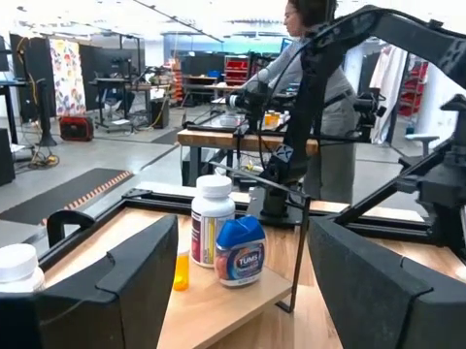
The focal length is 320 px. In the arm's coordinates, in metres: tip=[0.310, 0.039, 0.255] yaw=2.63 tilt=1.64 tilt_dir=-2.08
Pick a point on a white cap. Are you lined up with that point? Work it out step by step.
White cap: at (12, 261)
Where the gripper would land if lowered straight down: below the image
Gap right in the image ≈ -0.223 m
Gap up in the image ≈ 0.182 m
Image right, in the arm's axes = (cos(yaw), sin(yaw)) = (cos(2.63), sin(2.63)) = (-0.872, 0.490)
Image up, in the arm's axes = (-sin(yaw), cos(yaw)) = (-0.490, -0.872)
Move = gap right · image right + gap up · image up = -0.223 · (-0.872, 0.490) + 0.182 · (-0.490, -0.872) = (0.105, -0.268) m
New position = tip + move = (0.310, 0.039) + (0.105, -0.268) = (0.415, -0.229) m
Distance to move = √(0.105² + (-0.268)²) = 0.288 m
Lined up (within 0.02 m)? 0.288 ≥ 0.02, so no
